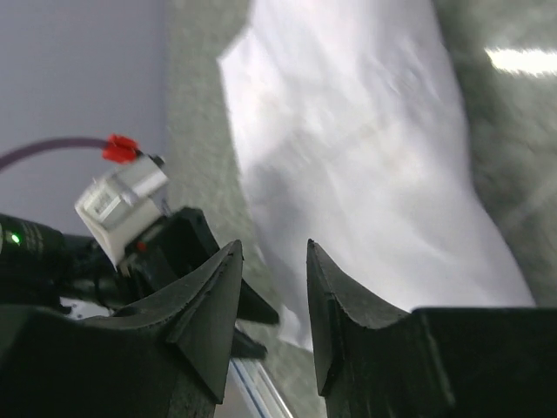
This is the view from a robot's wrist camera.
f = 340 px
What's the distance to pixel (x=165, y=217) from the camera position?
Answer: 277 millimeters
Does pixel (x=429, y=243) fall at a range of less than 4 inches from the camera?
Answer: no
